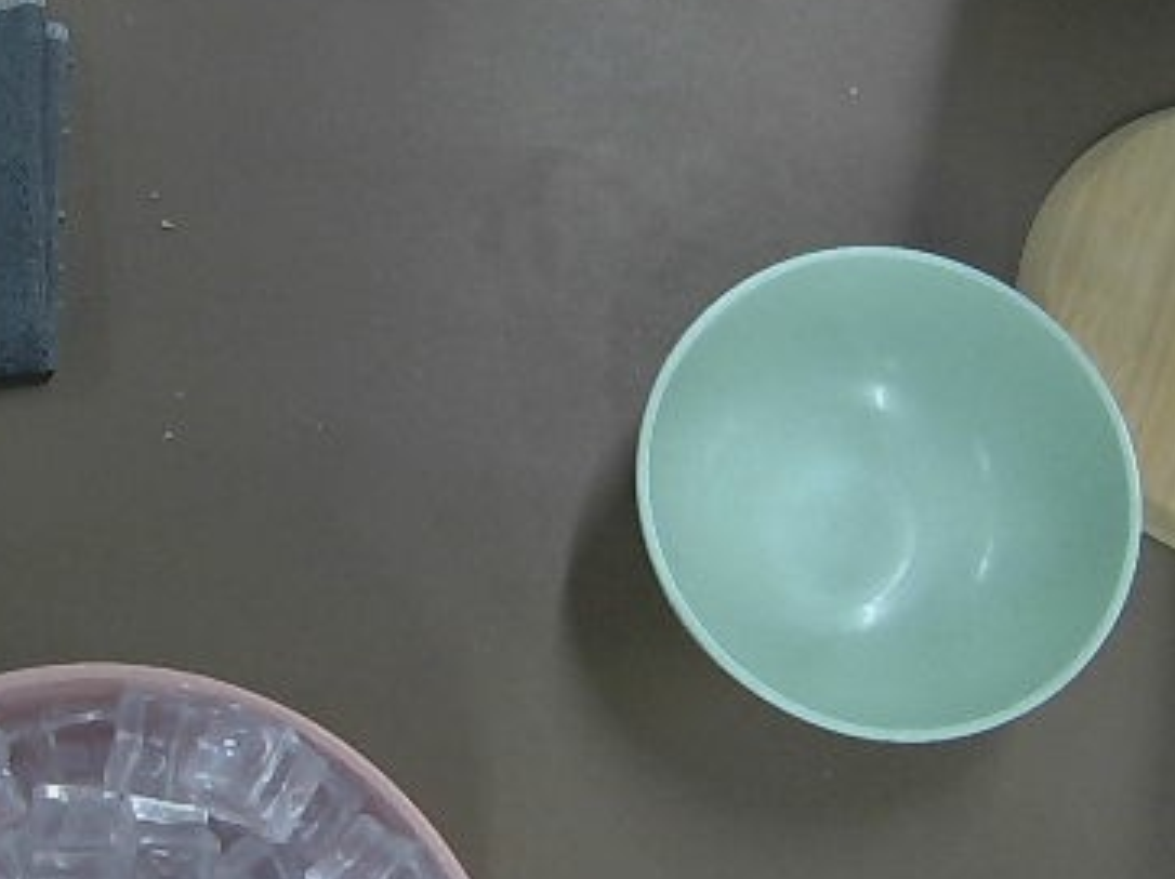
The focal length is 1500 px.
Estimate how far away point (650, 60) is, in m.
0.487
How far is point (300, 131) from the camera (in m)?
0.480
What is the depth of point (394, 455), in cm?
45.8
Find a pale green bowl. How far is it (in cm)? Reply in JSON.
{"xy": [884, 458], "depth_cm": 44.8}
